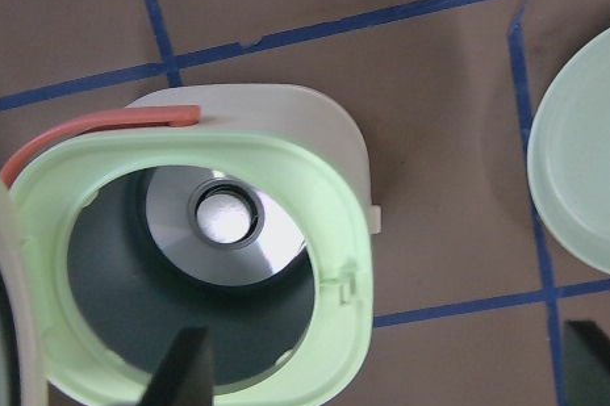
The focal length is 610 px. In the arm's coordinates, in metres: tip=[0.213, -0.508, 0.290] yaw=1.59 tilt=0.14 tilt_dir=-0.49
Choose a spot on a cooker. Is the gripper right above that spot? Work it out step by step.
Cooker: pixel (192, 264)
Where the gripper would land: (381, 116)
Gap right in the picture ≈ -0.131 m
Gap up in the picture ≈ -0.095 m
Picture right, in the arm's axes = (cos(yaw), sin(yaw)) = (cos(1.59), sin(1.59)) = (-0.019, 1.000)
Picture up, in the arm's axes = (-sin(yaw), cos(yaw)) = (-1.000, -0.019)
Move = gap right * picture right + gap up * picture up = -0.131 * (-0.019, 1.000) + (-0.095) * (-1.000, -0.019) = (0.097, -0.129) m
Target = tip + move = (0.213, -0.508) + (0.097, -0.129) = (0.310, -0.637) m
Length of the move = sqrt(0.097^2 + (-0.129)^2) = 0.161 m
Lined up (within 0.02 m)? 0.161 >= 0.02, so no
